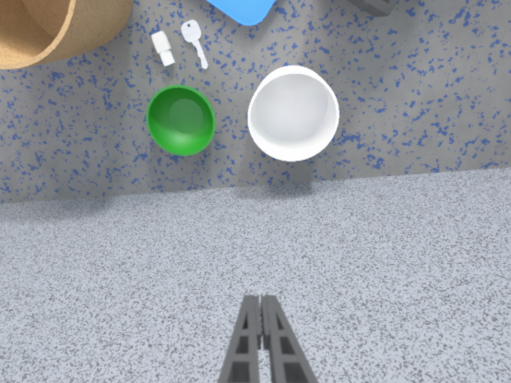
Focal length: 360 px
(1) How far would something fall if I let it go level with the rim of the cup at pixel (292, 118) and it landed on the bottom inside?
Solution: about 2.7 inches
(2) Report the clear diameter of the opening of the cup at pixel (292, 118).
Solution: about 3.5 inches
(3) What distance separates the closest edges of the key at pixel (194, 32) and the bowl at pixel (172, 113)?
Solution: about 1.1 inches
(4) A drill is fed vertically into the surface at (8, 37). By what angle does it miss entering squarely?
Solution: about 86 degrees
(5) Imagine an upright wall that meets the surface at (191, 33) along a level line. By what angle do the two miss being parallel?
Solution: about 90 degrees
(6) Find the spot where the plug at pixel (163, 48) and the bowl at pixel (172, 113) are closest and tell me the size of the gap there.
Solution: about 1.0 inches
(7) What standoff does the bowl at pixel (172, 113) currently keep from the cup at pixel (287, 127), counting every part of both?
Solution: about 1.7 inches
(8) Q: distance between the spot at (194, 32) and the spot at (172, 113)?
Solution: about 3.9 inches
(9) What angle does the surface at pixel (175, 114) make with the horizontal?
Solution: about 0 degrees
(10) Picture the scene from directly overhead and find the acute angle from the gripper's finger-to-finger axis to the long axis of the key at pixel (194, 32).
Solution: about 68 degrees
